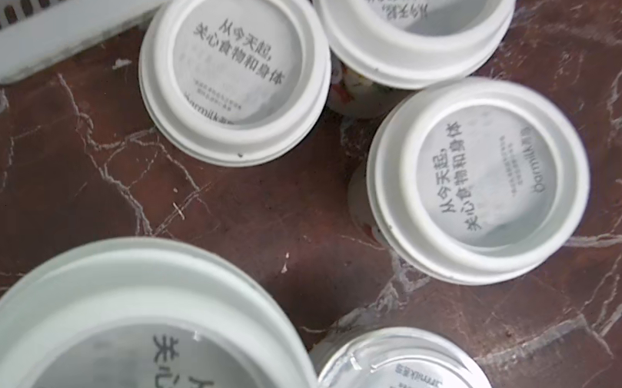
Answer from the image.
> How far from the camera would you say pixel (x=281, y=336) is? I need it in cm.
9.8 centimetres
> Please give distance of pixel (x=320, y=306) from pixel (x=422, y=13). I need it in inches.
5.2 inches
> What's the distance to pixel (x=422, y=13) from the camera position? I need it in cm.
23.1 centimetres
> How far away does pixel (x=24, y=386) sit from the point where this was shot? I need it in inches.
3.1 inches
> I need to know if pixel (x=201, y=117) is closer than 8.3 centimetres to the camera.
no
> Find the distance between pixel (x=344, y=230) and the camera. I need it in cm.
28.0 centimetres
